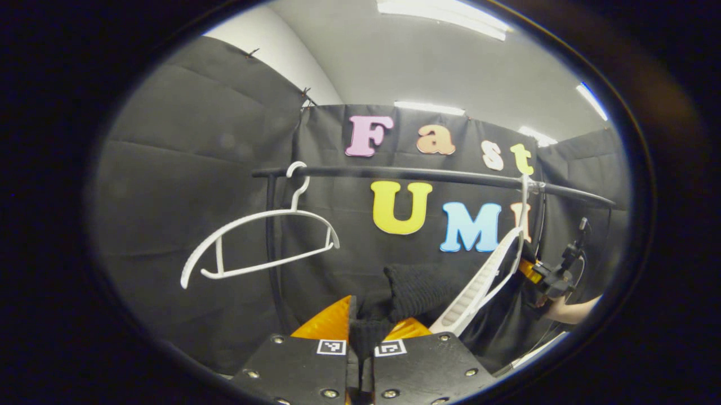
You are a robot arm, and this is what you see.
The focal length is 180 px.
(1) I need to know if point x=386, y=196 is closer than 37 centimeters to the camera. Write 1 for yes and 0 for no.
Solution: 0
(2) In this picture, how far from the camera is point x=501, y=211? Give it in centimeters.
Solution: 76.3
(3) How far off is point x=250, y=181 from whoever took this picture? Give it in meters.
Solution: 0.770
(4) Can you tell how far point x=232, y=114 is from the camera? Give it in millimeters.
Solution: 596
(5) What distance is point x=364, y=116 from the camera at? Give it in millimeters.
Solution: 1059
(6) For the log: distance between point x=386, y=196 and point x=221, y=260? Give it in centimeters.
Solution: 81.0
